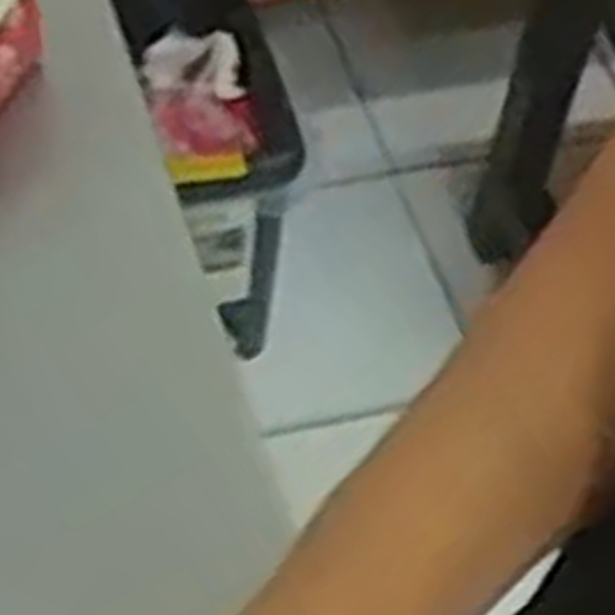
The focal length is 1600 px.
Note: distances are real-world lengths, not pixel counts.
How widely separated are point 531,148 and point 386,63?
35.1 cm

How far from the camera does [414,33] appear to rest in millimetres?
1947

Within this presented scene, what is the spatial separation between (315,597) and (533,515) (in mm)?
53

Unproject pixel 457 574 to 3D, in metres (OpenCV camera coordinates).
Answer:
(0.034, 0.060, 0.359)

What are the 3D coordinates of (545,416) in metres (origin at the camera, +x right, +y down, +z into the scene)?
(0.054, 0.025, 0.367)

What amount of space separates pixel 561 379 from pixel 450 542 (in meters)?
0.045

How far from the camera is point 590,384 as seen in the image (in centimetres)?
36.7

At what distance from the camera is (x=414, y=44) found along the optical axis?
1.938m

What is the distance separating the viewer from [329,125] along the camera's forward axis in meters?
1.841

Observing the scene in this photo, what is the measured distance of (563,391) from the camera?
1.206ft

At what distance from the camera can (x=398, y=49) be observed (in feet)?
6.333

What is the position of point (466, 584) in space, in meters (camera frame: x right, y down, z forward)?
(0.036, 0.062, 0.360)

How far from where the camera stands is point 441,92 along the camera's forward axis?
6.269 feet

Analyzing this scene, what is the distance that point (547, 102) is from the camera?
1589mm

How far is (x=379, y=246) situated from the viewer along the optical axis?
179.6 cm

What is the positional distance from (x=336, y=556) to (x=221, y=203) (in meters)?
1.043

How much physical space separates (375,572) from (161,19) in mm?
1165

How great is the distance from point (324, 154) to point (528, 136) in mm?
277
